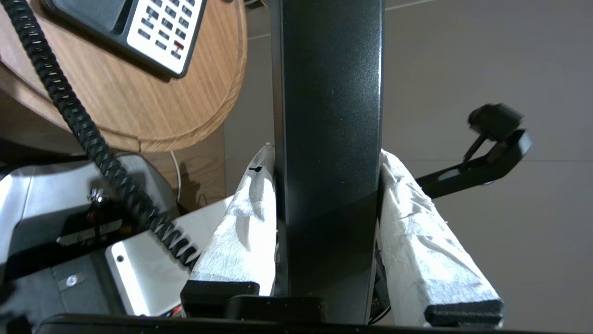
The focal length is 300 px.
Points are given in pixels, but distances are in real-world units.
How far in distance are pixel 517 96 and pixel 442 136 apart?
218 mm

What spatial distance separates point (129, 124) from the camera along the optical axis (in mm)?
351

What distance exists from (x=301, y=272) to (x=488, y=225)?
0.998 metres

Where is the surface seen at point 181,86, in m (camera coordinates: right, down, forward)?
(-0.162, -0.117, 0.419)

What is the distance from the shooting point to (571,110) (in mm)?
809

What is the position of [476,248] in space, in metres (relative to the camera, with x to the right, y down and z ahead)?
(0.558, 0.244, 0.946)

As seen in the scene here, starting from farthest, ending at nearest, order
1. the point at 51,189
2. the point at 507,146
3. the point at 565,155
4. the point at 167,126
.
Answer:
the point at 565,155
the point at 51,189
the point at 167,126
the point at 507,146

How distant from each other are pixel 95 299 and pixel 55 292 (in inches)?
1.87

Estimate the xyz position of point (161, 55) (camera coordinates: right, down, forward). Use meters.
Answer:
(-0.159, -0.132, 0.348)

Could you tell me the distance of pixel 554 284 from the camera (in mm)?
863

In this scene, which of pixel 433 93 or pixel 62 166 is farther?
pixel 433 93

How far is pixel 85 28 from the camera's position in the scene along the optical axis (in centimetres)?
29.0

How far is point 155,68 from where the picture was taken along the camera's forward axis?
0.357m

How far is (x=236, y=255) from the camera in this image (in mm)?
84

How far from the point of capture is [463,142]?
93.2cm

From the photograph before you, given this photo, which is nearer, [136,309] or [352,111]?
[352,111]

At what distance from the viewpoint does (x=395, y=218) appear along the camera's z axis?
101 millimetres

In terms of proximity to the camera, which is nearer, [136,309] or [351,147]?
[351,147]

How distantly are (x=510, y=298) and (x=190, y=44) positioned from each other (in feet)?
3.585

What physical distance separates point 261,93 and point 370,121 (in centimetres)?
119.9

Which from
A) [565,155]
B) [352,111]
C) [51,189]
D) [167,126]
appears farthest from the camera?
[565,155]

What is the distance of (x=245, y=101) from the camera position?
4.252 feet
